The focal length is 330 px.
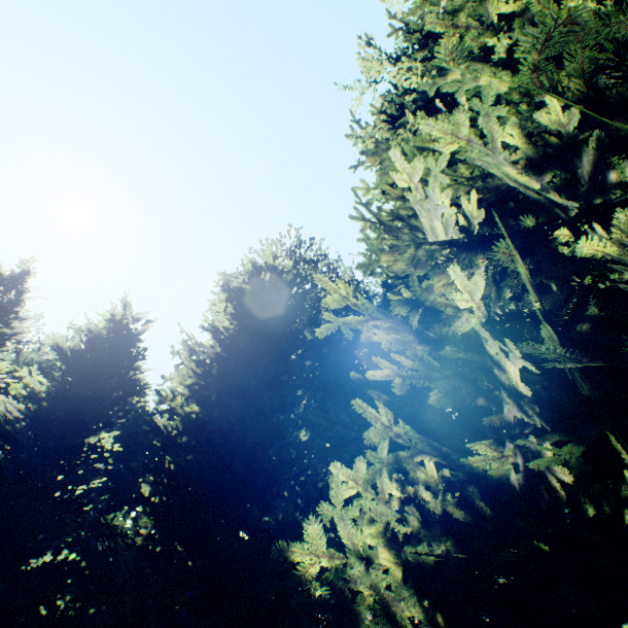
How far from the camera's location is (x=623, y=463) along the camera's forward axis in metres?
3.16

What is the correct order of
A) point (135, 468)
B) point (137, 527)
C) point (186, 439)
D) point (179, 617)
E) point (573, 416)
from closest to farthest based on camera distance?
point (573, 416) → point (179, 617) → point (186, 439) → point (137, 527) → point (135, 468)

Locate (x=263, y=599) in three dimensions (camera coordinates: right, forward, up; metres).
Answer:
(-1.05, 6.75, -5.91)

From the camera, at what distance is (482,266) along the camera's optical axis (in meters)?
5.55

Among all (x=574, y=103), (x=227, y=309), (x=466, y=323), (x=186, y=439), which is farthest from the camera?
(x=227, y=309)

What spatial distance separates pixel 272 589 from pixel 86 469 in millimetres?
7115

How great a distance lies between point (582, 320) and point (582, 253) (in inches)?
47.5

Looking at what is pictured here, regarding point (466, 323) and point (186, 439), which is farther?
point (186, 439)

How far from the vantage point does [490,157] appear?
2851 millimetres

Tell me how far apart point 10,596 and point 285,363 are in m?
8.12

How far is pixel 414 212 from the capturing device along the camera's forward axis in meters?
7.26

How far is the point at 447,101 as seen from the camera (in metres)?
9.84

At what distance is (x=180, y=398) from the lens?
10.3 meters

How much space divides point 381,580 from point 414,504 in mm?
895

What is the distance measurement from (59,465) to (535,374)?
12654mm

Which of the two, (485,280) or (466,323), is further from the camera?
(466,323)

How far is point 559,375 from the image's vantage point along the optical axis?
330 centimetres

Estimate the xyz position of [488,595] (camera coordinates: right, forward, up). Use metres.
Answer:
(2.02, 3.74, -3.26)

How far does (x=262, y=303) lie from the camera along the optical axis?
41.1 ft

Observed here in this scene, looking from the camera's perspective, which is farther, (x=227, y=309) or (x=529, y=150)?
(x=227, y=309)

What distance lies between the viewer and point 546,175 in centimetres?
336

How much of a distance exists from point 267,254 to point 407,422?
37.1ft

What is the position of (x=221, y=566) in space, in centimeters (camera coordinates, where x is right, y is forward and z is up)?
(-194, 690, -533)
